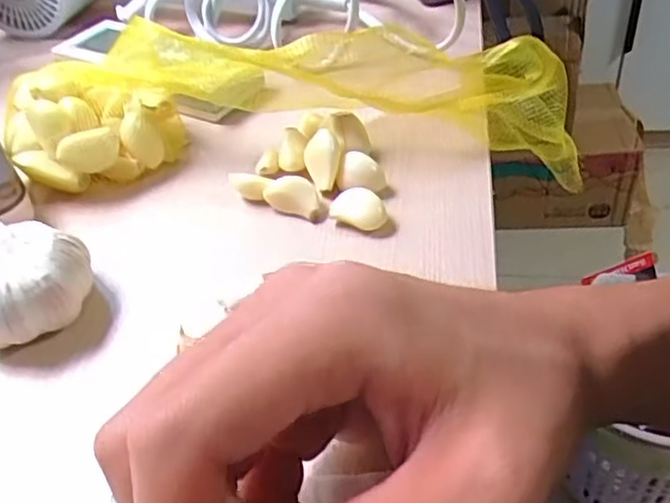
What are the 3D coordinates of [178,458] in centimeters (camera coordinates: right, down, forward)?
(-2.8, 3.7, 12.0)

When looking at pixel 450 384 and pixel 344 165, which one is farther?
pixel 344 165

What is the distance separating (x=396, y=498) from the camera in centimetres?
12.9

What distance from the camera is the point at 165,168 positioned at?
0.33 metres

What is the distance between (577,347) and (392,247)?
4.33 inches

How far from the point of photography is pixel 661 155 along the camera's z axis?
1.56 metres

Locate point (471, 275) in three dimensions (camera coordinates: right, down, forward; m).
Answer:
(0.054, 0.009, 0.262)

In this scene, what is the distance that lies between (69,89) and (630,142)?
4.933 ft

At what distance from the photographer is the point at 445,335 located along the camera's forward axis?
0.14 meters

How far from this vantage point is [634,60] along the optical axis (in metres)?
1.55

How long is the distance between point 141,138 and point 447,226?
0.491 feet

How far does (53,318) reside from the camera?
0.782ft

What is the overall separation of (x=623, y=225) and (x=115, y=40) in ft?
4.32

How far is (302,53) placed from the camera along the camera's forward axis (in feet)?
0.99

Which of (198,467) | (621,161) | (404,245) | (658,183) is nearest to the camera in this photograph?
(198,467)

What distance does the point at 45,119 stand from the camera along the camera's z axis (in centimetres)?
30.1

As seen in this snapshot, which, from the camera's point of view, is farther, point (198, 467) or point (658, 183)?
point (658, 183)

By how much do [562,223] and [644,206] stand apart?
0.21 m

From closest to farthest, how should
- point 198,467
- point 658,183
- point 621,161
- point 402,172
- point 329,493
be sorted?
1. point 198,467
2. point 329,493
3. point 402,172
4. point 621,161
5. point 658,183

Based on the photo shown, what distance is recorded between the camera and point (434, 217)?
0.28 metres

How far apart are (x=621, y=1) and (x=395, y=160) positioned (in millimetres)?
1485

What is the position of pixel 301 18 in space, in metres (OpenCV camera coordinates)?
(-0.021, -0.152, 0.441)

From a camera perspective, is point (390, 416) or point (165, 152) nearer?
point (390, 416)
